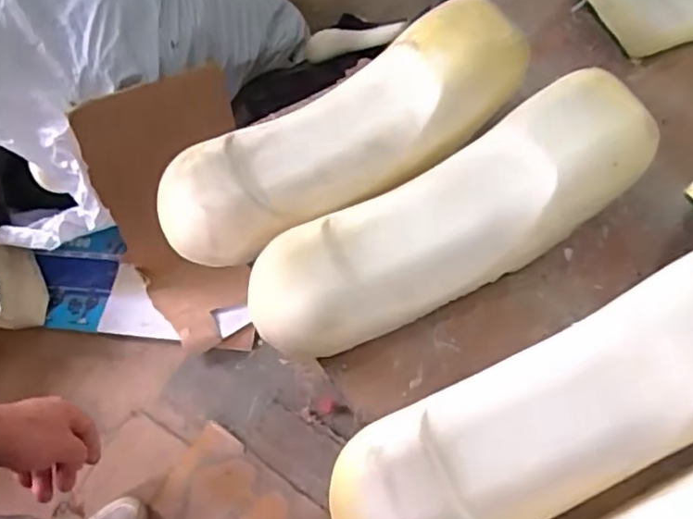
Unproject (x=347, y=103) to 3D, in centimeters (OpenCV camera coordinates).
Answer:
(0.2, -20.3, 82.1)

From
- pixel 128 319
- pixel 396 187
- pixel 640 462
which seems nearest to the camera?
pixel 640 462

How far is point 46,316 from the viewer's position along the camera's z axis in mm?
1317

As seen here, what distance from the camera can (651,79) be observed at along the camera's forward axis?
37.00 inches

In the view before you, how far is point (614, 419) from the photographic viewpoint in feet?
2.012

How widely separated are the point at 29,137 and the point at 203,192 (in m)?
0.560

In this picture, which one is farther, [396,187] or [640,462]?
[396,187]

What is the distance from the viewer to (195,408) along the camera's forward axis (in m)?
1.216

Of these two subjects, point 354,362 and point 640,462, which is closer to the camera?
point 640,462

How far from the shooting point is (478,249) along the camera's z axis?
72.0cm

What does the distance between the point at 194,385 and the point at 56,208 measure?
0.536 metres

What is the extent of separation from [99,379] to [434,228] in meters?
0.820

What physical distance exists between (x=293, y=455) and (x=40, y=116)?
77.6 centimetres

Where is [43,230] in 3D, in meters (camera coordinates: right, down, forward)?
(-0.603, -0.057, 1.256)

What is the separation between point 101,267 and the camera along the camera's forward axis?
1.370 m

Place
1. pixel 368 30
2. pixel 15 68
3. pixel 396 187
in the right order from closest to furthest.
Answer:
pixel 396 187 < pixel 15 68 < pixel 368 30

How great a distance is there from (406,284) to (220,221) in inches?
9.64

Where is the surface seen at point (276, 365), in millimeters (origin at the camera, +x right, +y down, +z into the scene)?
(-139, 211, 1249)

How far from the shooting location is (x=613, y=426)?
613 mm

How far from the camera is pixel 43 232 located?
1258 millimetres

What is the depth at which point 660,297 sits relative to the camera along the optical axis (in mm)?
646

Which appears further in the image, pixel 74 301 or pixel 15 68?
pixel 74 301

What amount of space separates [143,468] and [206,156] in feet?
2.190
